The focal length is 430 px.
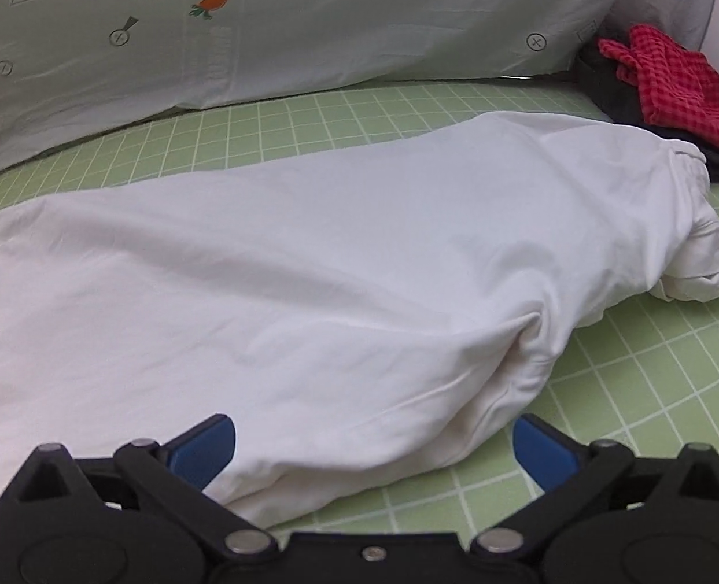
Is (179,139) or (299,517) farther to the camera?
(179,139)

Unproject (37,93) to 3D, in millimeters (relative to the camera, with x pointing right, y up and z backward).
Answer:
(-462, 289, -439)

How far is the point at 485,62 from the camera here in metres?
0.541

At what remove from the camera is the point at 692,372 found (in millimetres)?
243

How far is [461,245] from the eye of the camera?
28.6cm

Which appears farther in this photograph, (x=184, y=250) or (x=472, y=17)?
(x=472, y=17)

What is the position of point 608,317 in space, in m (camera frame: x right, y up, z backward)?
(0.183, -0.017, -0.279)

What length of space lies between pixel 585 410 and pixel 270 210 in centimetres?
26.4

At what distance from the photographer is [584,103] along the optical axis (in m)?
0.558

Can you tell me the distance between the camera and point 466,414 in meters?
0.212

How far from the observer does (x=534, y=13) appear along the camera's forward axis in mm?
472

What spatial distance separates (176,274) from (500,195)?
0.807 feet

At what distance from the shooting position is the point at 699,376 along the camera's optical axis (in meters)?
0.240

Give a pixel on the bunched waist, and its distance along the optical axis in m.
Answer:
(704, 263), 0.254 m

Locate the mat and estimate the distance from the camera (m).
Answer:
(687,373), 0.242 m

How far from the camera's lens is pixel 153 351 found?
256 mm

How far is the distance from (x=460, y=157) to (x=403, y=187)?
0.197ft

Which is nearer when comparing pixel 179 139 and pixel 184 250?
pixel 184 250

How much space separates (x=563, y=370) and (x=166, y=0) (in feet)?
1.841

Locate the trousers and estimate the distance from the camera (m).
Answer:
(311, 280), 0.275 m
